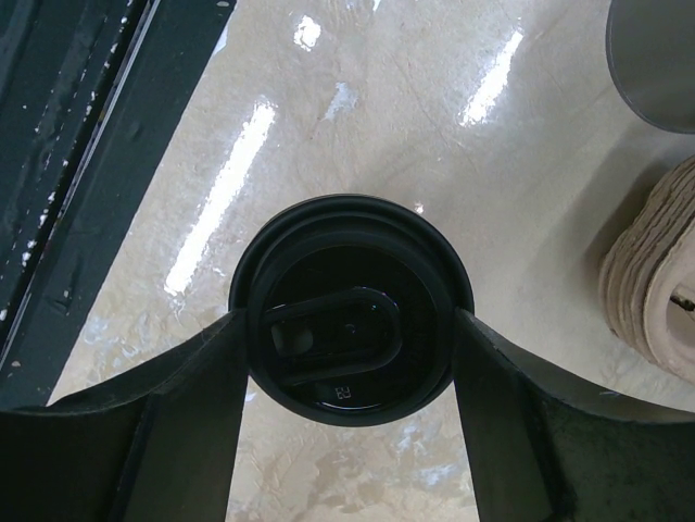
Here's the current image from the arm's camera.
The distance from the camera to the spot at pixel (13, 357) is 26.4cm.
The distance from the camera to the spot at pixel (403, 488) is 28.3cm.
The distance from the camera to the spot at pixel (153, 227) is 24.2cm.
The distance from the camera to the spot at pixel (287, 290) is 13.9cm.
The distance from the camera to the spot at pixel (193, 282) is 25.0cm.
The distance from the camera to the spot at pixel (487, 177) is 23.4cm.
